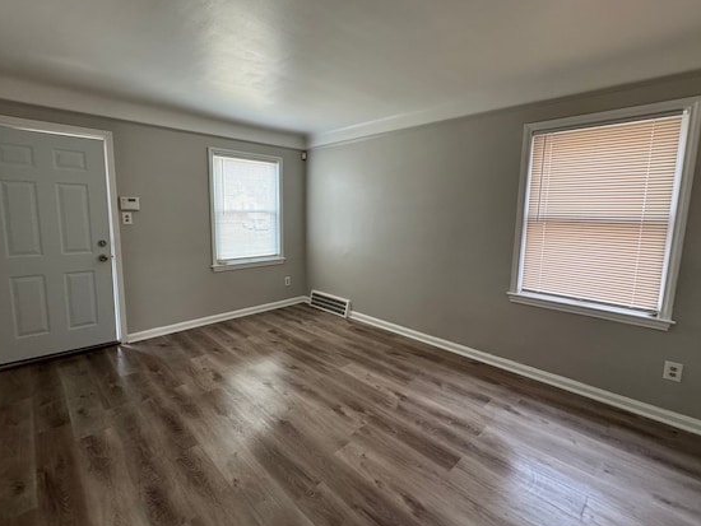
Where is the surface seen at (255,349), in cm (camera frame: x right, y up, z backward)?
(-99, -88, -330)

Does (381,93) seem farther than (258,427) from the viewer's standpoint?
Yes

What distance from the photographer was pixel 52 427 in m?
2.03

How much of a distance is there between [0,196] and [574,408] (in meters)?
4.80

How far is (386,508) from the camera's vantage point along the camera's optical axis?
1604 millimetres

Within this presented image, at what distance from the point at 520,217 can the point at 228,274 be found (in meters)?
3.30

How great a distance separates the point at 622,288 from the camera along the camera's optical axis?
2498mm

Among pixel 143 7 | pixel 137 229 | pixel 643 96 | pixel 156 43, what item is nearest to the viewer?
pixel 143 7

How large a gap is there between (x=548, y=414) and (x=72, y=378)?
3717mm

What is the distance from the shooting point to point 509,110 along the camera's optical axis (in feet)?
9.20

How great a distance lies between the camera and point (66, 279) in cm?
291

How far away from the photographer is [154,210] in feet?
11.0

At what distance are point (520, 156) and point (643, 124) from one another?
2.48ft

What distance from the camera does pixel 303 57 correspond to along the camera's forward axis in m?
2.15

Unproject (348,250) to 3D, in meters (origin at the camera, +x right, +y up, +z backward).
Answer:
(-0.05, 0.17, -4.28)

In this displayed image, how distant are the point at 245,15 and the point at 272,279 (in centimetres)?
334

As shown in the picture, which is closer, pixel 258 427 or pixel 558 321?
pixel 258 427

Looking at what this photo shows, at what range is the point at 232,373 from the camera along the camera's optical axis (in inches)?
110

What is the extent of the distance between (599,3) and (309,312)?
3.92 m

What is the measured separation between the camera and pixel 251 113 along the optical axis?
343 cm

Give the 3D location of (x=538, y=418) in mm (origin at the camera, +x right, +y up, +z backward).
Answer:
(1300, -1082, -2373)

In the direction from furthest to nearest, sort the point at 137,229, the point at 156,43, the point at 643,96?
the point at 137,229, the point at 643,96, the point at 156,43

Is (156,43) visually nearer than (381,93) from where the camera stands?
Yes
